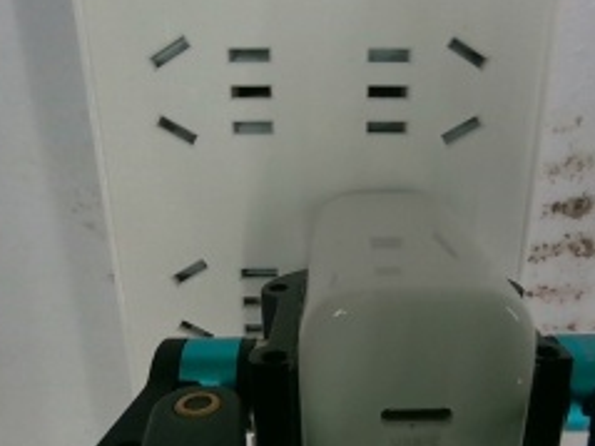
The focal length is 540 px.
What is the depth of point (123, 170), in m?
0.104
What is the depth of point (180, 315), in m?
0.115
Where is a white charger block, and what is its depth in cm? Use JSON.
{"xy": [416, 342], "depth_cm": 6.6}
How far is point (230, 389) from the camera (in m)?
0.075
